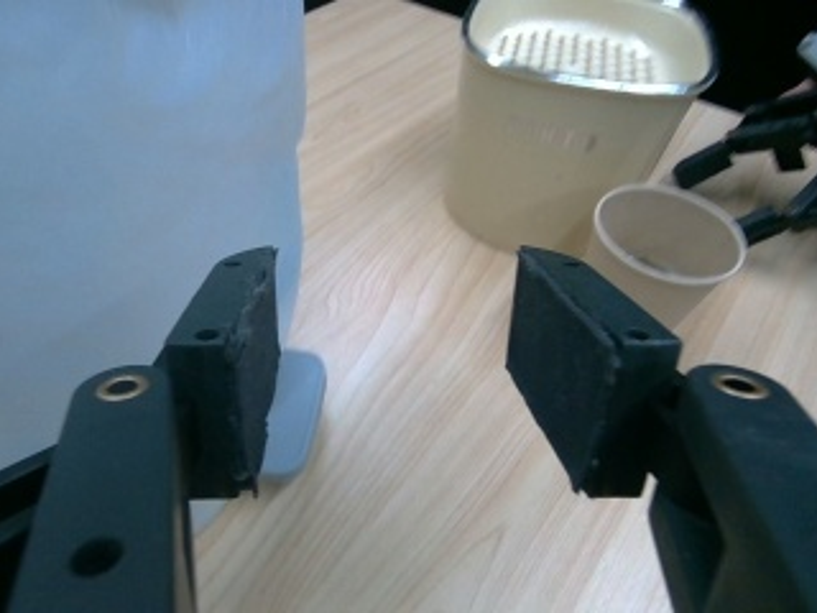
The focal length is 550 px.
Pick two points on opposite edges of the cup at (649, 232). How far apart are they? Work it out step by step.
Physical span ≈ 7.3 cm
Opposite edges: (606, 198), (716, 285)
Span in the image = √((716 − 606)² + (285 − 198)²) = 140 px
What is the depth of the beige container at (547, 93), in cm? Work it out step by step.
Physical span ≈ 12.0 cm
Opposite edges: (458, 112), (669, 135)
Span in the image = √((669 − 458)² + (135 − 112)²) = 212 px
Depth = focal length × physical span ÷ span in the image = 550 × 12.0 ÷ 212 = 31.1 cm
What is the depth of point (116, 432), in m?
0.06
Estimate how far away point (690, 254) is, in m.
0.31
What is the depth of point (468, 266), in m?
0.38
